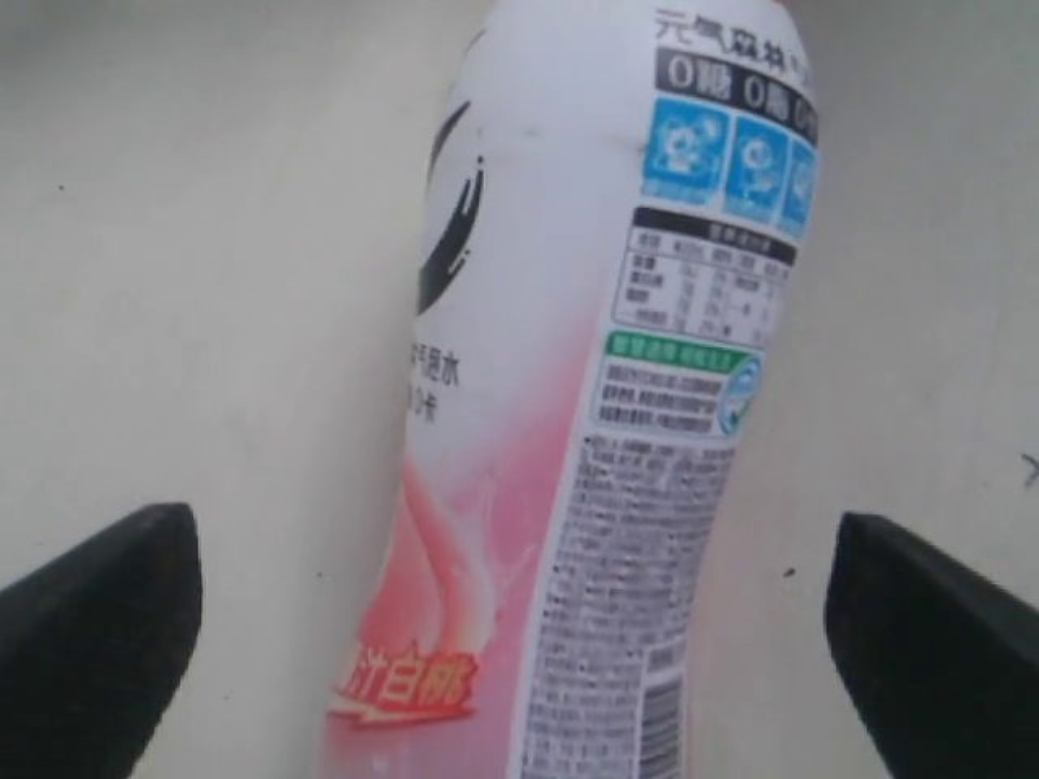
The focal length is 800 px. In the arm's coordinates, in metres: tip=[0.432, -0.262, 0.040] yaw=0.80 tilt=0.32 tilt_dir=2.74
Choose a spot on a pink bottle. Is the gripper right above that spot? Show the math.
Pink bottle: at (554, 406)
Going straight down, the gripper lands at: (528, 563)
Error right in the picture: about 0.005 m
Error up in the picture: about 0.024 m
Picture right, in the arm's axes = (cos(yaw), sin(yaw)) = (cos(0.80), sin(0.80)) = (0.697, 0.717)
Picture up, in the arm's axes = (-sin(yaw), cos(yaw)) = (-0.717, 0.697)
Move = error right * picture right + error up * picture up = 0.005 * (0.697, 0.717) + 0.024 * (-0.717, 0.697) = (-0.014, 0.020) m
Goal = tip + move = (0.432, -0.262) + (-0.014, 0.020) = (0.418, -0.242) m
Distance to move = sqrt((-0.014)^2 + 0.020^2) = 0.024 m
Lined up (within 0.02 m)? 0.024 >= 0.02, so no
